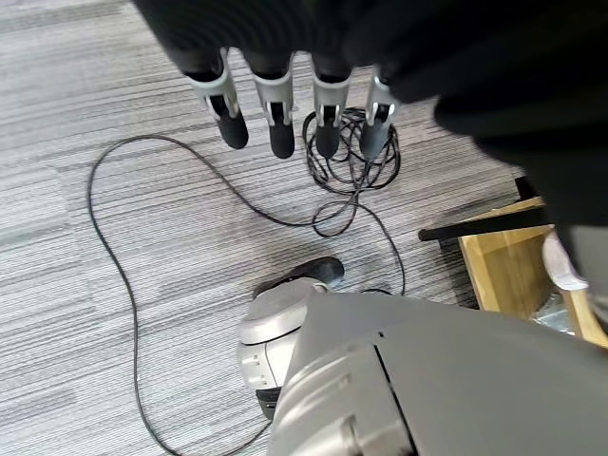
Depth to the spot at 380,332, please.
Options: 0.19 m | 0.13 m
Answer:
0.13 m
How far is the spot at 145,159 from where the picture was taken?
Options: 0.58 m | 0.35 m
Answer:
0.58 m
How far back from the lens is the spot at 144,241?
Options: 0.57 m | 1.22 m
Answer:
0.57 m
